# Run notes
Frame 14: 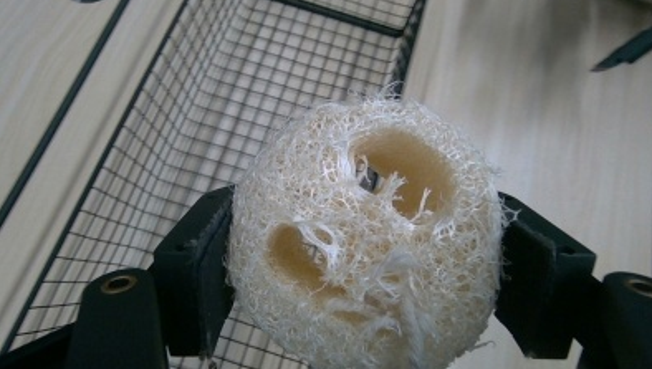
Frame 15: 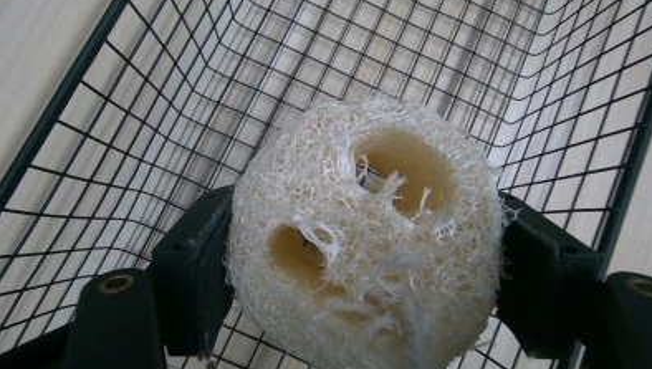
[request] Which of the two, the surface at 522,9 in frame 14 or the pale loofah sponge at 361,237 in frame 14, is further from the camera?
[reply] The surface at 522,9 in frame 14
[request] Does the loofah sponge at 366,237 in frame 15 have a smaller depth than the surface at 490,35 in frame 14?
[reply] Yes
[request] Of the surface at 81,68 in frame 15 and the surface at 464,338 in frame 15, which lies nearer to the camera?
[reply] The surface at 464,338 in frame 15
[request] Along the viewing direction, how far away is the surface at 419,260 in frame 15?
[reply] Around 7.1 centimeters
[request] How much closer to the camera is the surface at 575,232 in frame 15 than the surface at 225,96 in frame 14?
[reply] 11.2 centimeters
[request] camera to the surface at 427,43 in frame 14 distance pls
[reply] Around 32.2 centimeters
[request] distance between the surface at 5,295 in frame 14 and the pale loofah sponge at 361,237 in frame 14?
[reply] Around 28.8 centimeters
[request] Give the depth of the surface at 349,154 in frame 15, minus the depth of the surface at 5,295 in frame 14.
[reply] -16.1 centimeters
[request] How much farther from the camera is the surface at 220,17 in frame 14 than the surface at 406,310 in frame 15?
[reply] 24.4 centimeters
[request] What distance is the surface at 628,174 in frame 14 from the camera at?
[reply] Around 30.2 centimeters
